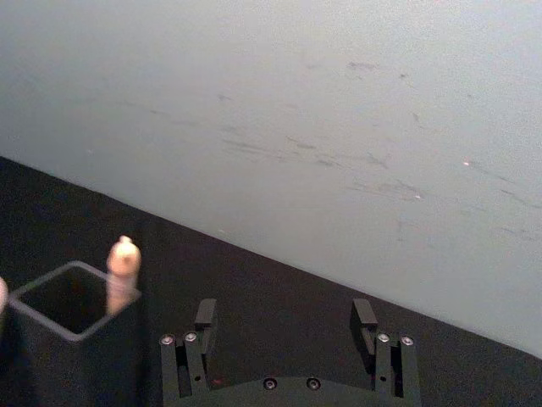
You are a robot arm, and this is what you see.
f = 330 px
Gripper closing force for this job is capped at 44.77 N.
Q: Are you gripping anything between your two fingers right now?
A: No, nothing is gripped.
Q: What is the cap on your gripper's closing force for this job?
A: 44.77 N
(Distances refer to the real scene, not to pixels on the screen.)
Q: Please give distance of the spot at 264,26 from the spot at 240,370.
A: Approximately 390 millimeters.
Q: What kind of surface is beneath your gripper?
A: It is a plain, dark black surface.
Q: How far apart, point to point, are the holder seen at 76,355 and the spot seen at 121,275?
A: Approximately 51 millimeters.
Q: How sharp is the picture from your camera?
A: It is somewhat soft and grainy, with the tan object at the left looking blurry.
